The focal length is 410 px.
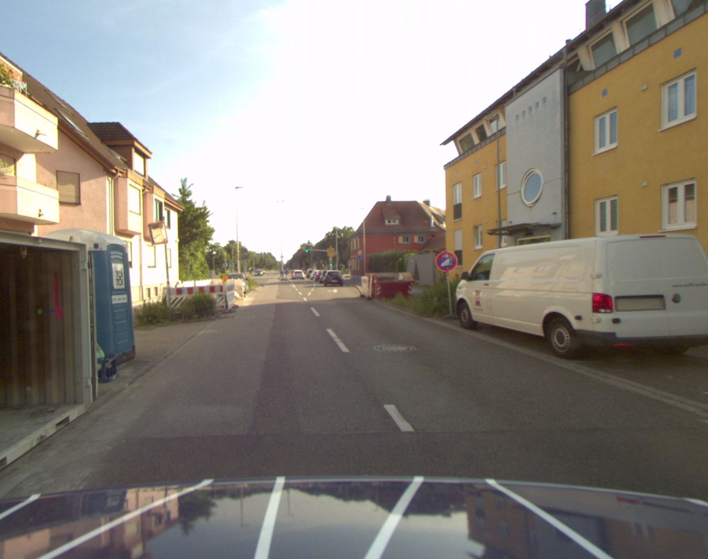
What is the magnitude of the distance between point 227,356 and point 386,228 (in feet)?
153

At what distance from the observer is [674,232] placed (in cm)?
1278

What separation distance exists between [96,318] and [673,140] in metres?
14.7

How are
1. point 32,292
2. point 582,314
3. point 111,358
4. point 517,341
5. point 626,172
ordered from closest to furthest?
point 32,292 < point 111,358 < point 582,314 < point 517,341 < point 626,172

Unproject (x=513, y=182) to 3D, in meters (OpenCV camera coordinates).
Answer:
(6.62, -4.18, 19.13)

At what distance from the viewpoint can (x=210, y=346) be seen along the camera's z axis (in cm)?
872

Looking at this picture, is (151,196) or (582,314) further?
(151,196)

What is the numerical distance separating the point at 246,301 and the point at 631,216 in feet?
51.6

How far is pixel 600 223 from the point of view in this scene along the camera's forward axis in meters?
15.3

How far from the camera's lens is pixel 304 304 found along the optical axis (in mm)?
18914

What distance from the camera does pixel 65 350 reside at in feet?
13.1

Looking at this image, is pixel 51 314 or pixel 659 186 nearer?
pixel 51 314

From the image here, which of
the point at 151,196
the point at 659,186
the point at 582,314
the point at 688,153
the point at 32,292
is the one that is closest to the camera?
the point at 32,292

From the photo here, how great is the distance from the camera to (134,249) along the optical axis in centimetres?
2011

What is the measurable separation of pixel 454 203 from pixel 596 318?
68.0 ft

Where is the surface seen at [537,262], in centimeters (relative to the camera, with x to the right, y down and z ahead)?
(312, -31, 793)

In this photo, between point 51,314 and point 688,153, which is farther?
point 688,153

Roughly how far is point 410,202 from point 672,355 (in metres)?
52.0

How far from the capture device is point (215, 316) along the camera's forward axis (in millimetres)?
13284

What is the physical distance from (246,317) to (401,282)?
28.8 feet

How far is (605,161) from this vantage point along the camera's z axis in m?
14.9

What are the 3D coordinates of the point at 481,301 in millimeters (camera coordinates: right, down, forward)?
(2678, 489, 9675)

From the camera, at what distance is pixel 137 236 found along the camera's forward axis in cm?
1969
